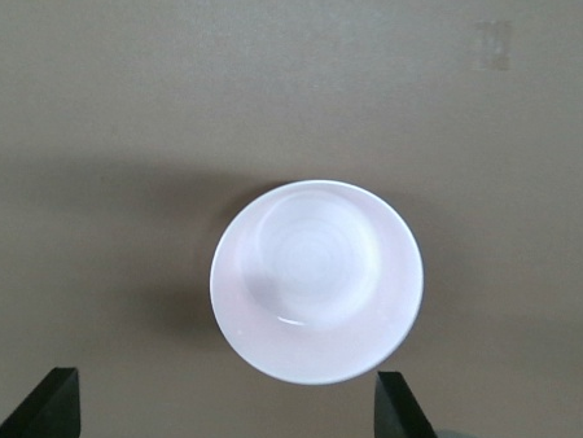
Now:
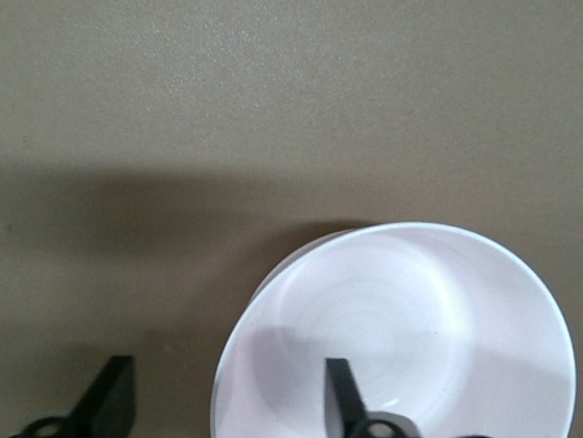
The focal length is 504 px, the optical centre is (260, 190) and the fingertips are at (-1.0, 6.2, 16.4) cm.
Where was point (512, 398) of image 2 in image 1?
[397, 295]
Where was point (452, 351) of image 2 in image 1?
[367, 267]
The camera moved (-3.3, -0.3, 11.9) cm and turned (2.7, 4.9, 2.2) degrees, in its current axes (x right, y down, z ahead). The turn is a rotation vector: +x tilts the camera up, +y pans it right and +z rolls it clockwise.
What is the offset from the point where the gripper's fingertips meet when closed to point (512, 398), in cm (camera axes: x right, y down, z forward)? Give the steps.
In image 1: (397, 295)
Lens distortion: small
Without the rotation = (397, 295) rotated by (-2.7, -4.9, -2.2) degrees = (357, 313)
Disparity in x = 357 - 512 = -155 px
Pixels from centre = 357 - 260 = 97 px
Depth = (focal length * move right - pixels from centre * move ahead) / disparity = (504 * (-3.3) - 97 * 11.9) / (-155) = (-1663.2 - 1154.3) / (-155) = -2817.5 / (-155) = 18.2 cm
Right of the camera: about 9.3 cm
Down from the camera: about 7.5 cm
Offset = (right, down, depth) - fingertips = (9.3, 7.5, 18.2) - (-1.0, 6.2, 16.4) = (10.3, 1.3, 1.8) cm
Is that point where the fingertips would close? no
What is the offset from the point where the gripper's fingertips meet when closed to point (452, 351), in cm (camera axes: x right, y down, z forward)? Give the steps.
In image 1: (367, 267)
Lens distortion: small
Without the rotation = (367, 267) rotated by (-2.7, -4.9, -2.2) degrees = (327, 287)
Disparity in x = 327 - 452 = -125 px
Pixels from centre = 327 - 260 = 67 px
Depth = (focal length * move right - pixels from centre * move ahead) / disparity = (504 * (-3.3) - 67 * 11.9) / (-125) = (-1663.2 - 797.3) / (-125) = -2460.5 / (-125) = 19.7 cm
Right of the camera = (x - centre x) * depth / focal length = (452 - 260) * 19.7 / 504 = 7.5 cm
Down from the camera = (y - centre y) * depth / focal length = (351 - 190) * 19.7 / 504 = 6.3 cm
Offset = (right, down, depth) - fingertips = (7.5, 6.3, 19.7) - (-1.0, 6.2, 16.4) = (8.5, 0.1, 3.3) cm
Is that point where the fingertips would close? no
